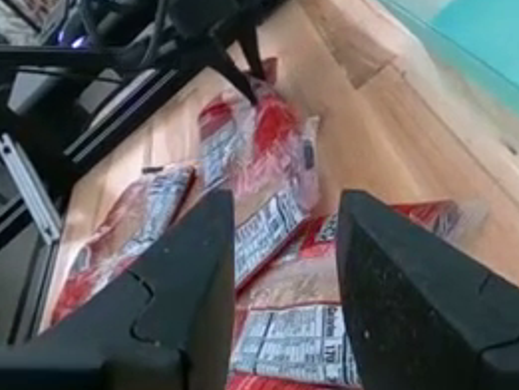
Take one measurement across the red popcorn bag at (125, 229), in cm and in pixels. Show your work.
True size ~ 16.3 cm
Opposite edges: (58, 297), (188, 166)
Size in the image = sqrt((188 - 58)**2 + (297 - 166)**2) = 185 px
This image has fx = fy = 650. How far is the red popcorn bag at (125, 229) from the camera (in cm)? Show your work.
Depth = focal length * true size / size in the image = 650 * 16.3 / 185 = 57.3 cm
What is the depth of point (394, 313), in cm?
7.8
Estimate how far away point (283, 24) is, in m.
0.70
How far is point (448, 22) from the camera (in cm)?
46.3
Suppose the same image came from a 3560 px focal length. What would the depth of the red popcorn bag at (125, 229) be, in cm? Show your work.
Depth = focal length * true size / size in the image = 3560 * 16.3 / 185 = 313.7 cm
